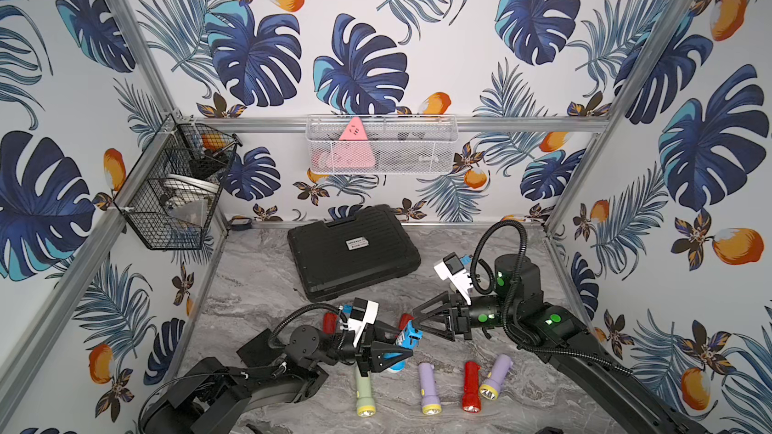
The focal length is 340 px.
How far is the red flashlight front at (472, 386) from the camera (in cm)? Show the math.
Opposite edges: (472, 360), (472, 413)
True size ≈ 12.7 cm
Size in pixels = 413 − 360 = 53 px
Depth = focal length × true size ÷ size in pixels = 340 × 12.7 ÷ 53 = 81.5 cm
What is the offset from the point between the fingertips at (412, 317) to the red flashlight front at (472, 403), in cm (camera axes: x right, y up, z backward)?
16.3, -23.0, -16.4
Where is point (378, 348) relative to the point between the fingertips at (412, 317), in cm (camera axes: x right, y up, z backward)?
-6.7, -5.2, 3.0
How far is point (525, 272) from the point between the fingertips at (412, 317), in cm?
21.9
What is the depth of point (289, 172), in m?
1.114
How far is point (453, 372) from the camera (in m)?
0.903
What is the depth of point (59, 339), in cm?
56.5
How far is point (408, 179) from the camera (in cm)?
113.2
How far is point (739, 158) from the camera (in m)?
0.622
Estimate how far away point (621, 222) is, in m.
0.923
